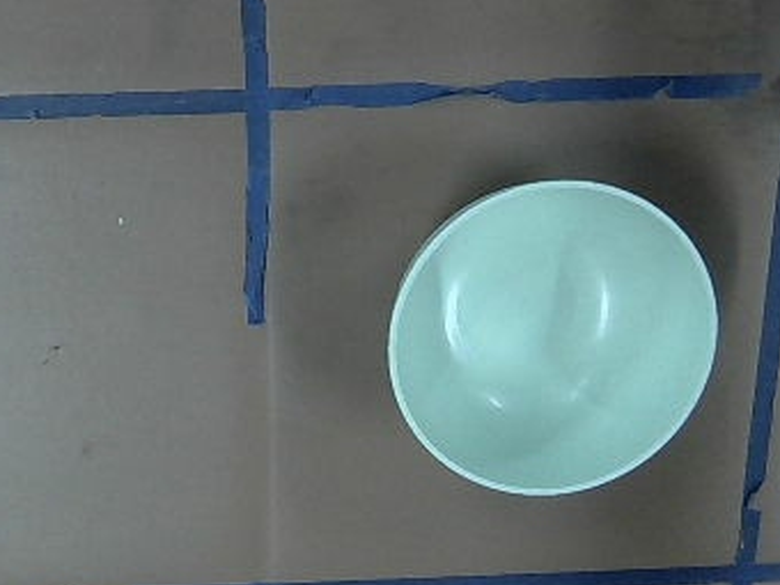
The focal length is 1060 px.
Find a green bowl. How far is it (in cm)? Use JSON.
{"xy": [554, 336], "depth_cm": 48.6}
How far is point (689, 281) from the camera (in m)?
0.43
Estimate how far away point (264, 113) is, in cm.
46.0
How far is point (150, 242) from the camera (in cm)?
47.2
